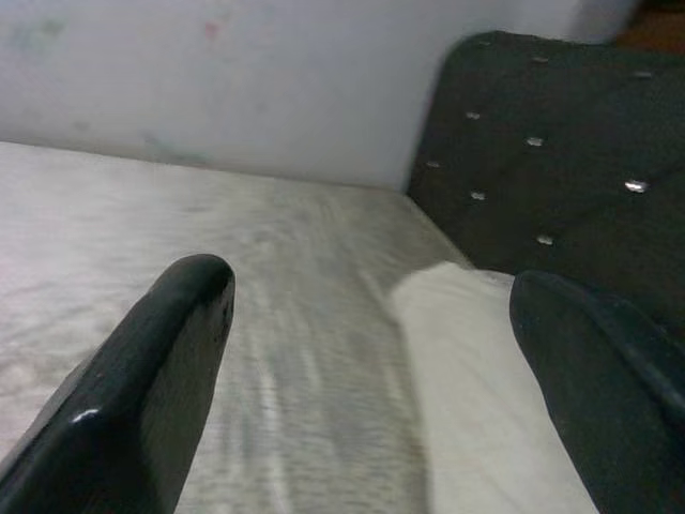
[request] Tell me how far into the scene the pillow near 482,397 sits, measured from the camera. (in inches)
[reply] The pillow near 482,397 has a depth from the camera of 20.8 inches.
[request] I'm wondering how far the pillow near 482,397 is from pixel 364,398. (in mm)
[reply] Pixel 364,398 and the pillow near 482,397 are 194 millimeters apart.
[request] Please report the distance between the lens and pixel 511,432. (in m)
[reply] Pixel 511,432 sits 0.482 meters from the camera.
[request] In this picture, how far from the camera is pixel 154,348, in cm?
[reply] From the lens, pixel 154,348 is about 6.7 centimeters away.
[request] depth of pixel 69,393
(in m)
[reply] The distance from the camera to pixel 69,393 is 0.059 meters.
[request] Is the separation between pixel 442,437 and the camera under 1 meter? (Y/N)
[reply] Y
